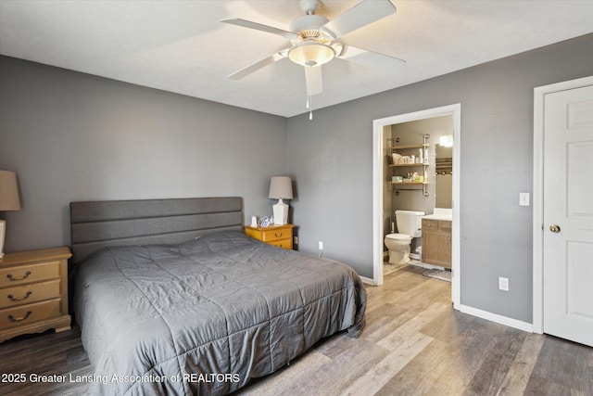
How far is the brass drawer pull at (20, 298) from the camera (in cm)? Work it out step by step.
Endpoints: (7, 297), (32, 293)
Real span ≈ 20.8 cm
Apparent span = √((32 - 7)² + (297 - 293)²) = 25 px
Focal length ≈ 280 px
Depth = focal length · real span / apparent span = 280 · 20.8 / 25 = 233.0 cm
